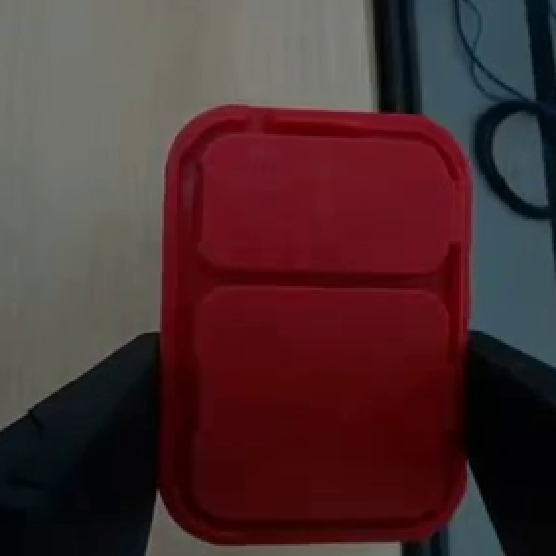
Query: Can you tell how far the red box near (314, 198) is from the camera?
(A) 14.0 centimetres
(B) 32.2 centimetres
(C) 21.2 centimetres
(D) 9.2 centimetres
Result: D
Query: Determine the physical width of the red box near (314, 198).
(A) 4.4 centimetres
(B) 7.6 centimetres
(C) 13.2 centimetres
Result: A
